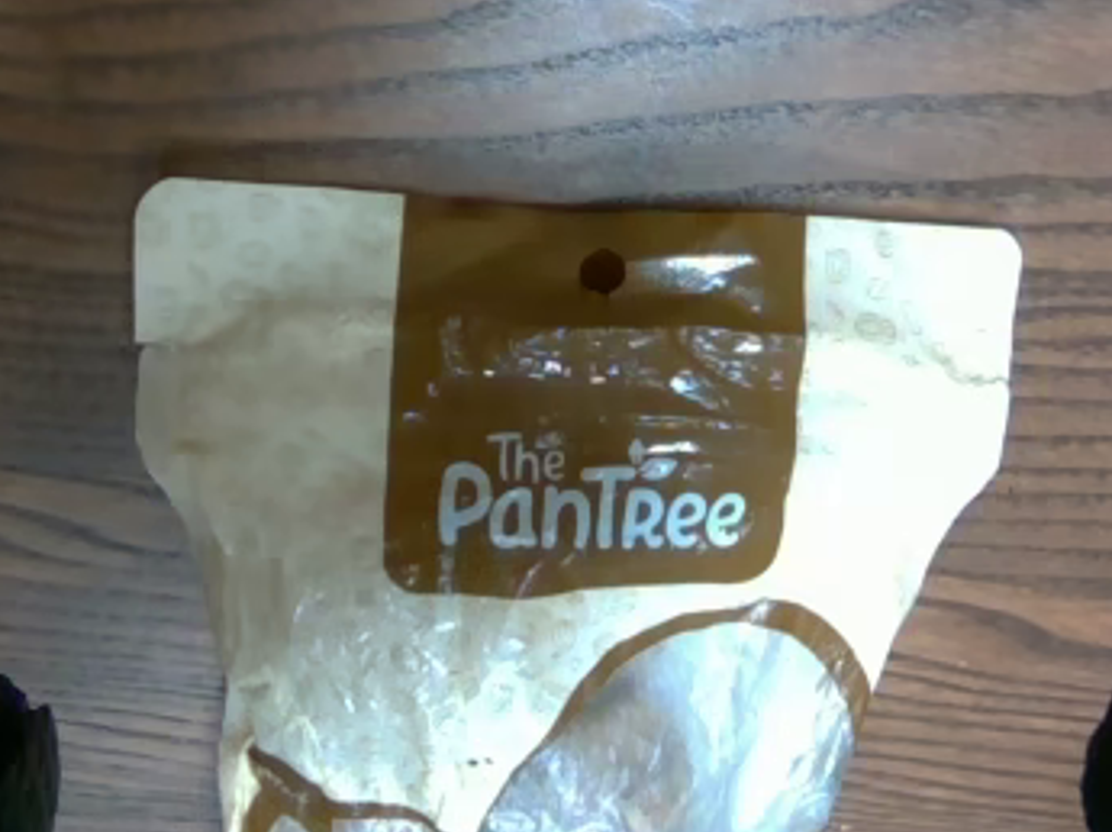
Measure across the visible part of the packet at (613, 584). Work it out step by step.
Real size ≈ 13.3 cm
Edges: (204, 561), (909, 602)
Apparent size = √((909 − 204)² + (602 − 561)²) = 706 px
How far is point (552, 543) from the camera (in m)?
0.175
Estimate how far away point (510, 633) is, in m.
0.177
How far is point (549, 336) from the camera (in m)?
0.172
